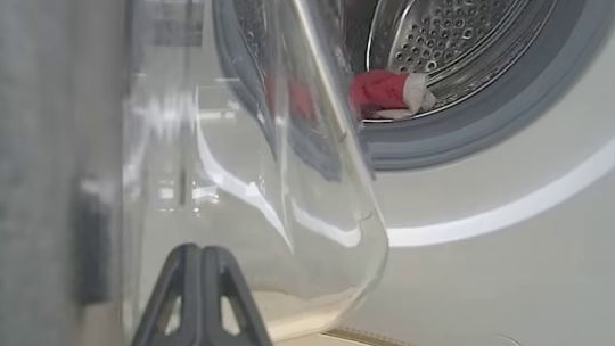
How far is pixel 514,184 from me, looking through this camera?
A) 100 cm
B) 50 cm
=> B)
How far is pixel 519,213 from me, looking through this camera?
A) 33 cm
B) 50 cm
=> B)
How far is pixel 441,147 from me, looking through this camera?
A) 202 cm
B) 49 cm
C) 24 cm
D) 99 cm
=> B)
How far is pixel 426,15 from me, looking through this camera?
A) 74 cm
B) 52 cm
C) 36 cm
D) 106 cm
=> A)
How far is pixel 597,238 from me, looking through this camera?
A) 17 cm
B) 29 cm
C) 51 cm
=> C)
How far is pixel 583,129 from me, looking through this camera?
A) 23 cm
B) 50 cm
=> B)
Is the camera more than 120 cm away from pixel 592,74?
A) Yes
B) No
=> B)
